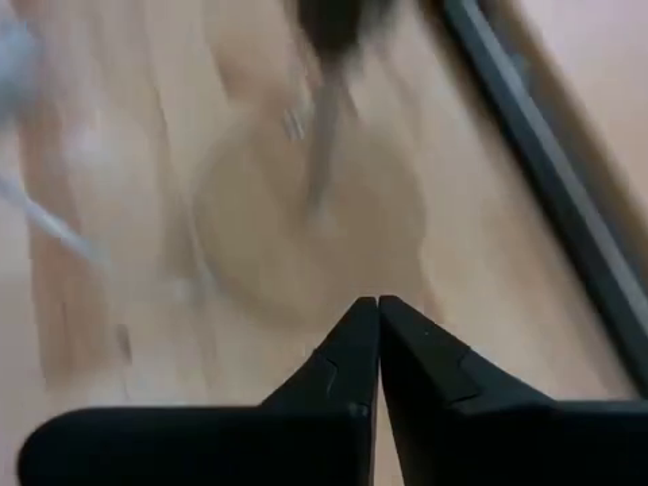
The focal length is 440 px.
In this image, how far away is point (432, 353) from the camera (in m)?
0.074

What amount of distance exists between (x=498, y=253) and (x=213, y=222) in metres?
0.199

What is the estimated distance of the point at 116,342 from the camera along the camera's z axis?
0.849 feet

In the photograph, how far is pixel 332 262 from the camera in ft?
0.952

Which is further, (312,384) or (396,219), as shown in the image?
(396,219)

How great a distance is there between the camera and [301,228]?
298 mm

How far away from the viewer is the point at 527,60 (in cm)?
38.0

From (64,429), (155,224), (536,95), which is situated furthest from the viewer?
(536,95)

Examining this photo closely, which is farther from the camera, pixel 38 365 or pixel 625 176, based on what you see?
pixel 625 176

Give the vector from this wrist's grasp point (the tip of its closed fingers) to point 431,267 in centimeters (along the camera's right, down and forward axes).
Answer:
(5.8, 0.0, 18.9)

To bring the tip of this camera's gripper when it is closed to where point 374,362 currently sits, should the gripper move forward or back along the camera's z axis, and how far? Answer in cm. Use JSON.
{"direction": "back", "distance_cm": 3.6}

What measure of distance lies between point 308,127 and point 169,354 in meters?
0.185

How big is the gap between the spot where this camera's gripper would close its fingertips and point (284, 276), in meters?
0.180

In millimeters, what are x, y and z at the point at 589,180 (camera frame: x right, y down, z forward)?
(211, -50, 336)

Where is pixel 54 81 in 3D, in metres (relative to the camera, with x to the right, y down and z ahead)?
(-0.195, -0.117, 0.324)

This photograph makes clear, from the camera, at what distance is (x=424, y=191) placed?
0.320 metres

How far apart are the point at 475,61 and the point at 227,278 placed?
278 mm

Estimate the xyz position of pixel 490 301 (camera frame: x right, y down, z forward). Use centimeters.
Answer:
(11.3, 4.0, 29.2)

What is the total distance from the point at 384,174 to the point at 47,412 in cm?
25.1

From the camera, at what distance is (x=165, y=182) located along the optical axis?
0.301 meters

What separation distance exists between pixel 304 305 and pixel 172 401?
9.2cm

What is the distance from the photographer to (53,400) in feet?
0.801

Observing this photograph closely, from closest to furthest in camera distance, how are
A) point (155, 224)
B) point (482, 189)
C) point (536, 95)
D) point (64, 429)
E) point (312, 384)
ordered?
point (64, 429) → point (312, 384) → point (155, 224) → point (482, 189) → point (536, 95)

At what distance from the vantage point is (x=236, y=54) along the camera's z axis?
352 millimetres

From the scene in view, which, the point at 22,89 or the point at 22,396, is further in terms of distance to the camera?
the point at 22,89

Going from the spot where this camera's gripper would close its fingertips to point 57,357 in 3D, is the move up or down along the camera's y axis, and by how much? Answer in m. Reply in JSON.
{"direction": "down", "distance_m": 0.046}

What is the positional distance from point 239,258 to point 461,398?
237 mm
